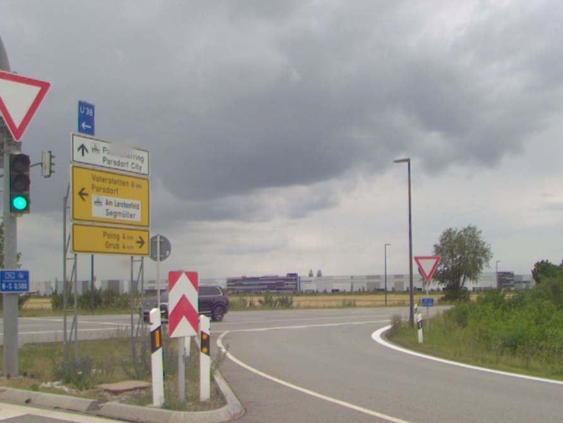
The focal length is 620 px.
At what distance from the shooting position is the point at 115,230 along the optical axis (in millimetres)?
13084

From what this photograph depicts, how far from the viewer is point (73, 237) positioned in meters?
12.3

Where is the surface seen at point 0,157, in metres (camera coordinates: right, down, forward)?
(-4.53, -0.82, 10.13)

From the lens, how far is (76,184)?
40.7ft

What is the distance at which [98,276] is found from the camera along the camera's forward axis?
144ft

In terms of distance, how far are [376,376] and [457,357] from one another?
19.1 ft

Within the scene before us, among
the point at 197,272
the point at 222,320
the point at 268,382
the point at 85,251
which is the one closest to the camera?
the point at 197,272

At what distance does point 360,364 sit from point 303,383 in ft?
13.1

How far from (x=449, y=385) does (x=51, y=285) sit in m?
36.5

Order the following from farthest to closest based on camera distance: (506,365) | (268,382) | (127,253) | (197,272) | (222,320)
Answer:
(222,320) → (506,365) → (127,253) → (268,382) → (197,272)

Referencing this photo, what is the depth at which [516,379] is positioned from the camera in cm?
1196

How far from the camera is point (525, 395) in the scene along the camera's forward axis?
9282mm

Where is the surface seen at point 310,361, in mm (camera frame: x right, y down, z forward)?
(627, 3185, 13567)

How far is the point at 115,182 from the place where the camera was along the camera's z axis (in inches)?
520

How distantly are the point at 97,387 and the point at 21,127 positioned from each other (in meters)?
4.34

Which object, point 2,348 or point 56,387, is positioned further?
point 2,348

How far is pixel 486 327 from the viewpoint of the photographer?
2290 cm

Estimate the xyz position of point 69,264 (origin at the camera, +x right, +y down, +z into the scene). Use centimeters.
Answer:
(-349, 84, 1019)

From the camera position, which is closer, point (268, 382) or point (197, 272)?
point (197, 272)

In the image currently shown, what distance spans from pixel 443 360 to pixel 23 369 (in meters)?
9.91

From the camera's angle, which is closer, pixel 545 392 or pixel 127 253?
pixel 545 392

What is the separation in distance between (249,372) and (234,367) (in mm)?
813

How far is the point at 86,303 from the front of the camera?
43.2 m
